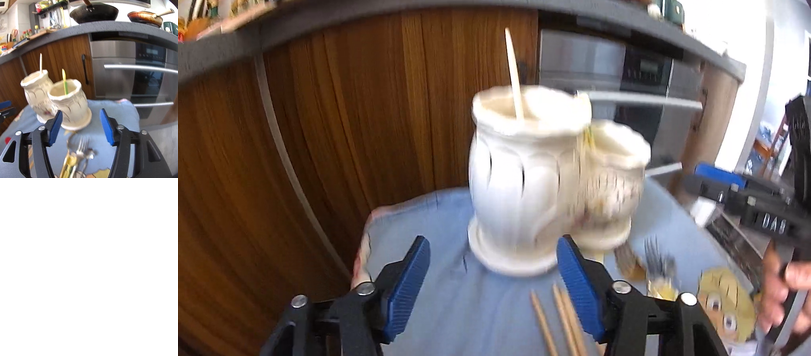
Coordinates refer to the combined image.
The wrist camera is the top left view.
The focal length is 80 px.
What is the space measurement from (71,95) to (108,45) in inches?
11.12

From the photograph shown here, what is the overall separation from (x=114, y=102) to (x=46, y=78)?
233 millimetres

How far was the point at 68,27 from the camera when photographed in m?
0.277

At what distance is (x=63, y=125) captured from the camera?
8.08 inches

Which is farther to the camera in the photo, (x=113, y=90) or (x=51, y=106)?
(x=113, y=90)

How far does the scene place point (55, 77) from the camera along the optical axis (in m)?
0.457

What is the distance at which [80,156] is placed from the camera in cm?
14.7

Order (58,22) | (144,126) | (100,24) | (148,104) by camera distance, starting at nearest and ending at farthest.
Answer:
(100,24), (148,104), (144,126), (58,22)

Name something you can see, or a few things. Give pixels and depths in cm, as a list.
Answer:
- cloth (116, 109): 25.9 cm

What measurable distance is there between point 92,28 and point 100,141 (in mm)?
377

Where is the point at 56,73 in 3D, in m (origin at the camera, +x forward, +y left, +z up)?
(0.439, 0.180, 0.089)

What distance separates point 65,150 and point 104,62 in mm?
363

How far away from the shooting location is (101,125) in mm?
218

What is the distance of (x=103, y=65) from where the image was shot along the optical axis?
37.5cm

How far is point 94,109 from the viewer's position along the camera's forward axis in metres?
0.271

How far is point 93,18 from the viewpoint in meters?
0.397

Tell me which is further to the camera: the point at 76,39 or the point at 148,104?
the point at 148,104

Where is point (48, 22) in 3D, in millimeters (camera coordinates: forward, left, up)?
(706, 464, 820)
